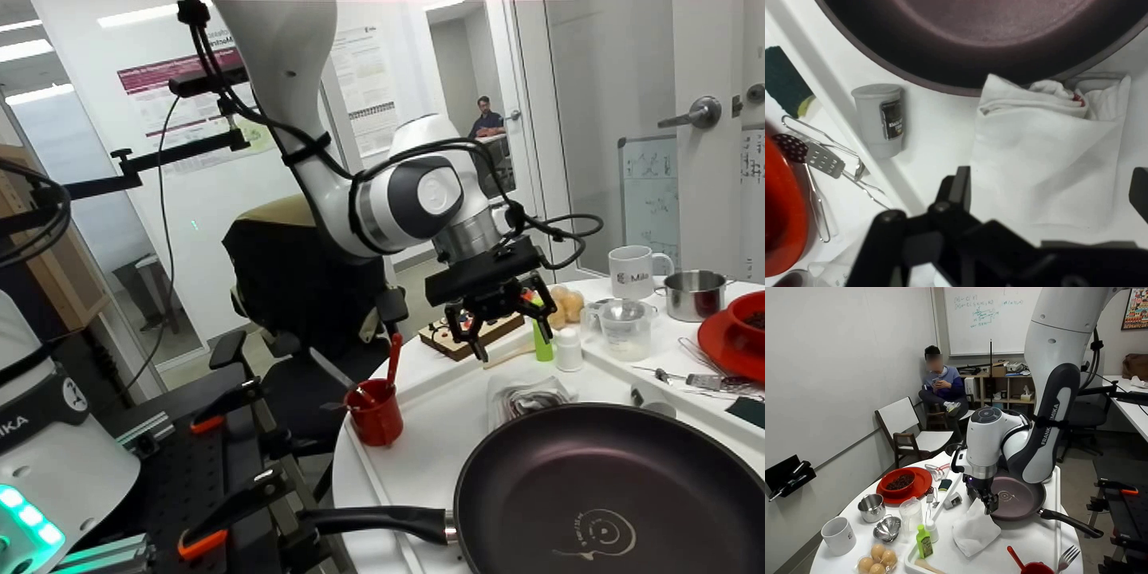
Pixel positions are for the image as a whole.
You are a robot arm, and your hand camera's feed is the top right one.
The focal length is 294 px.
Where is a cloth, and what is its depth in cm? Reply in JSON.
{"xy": [1045, 166], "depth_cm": 21.8}
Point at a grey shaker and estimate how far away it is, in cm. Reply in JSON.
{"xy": [875, 119], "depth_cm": 28.3}
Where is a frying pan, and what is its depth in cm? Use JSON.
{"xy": [994, 38], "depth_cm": 26.6}
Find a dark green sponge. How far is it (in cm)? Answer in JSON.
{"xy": [784, 80], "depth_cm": 31.5}
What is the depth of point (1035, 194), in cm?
24.6
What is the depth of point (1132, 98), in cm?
25.5
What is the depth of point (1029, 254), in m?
0.083
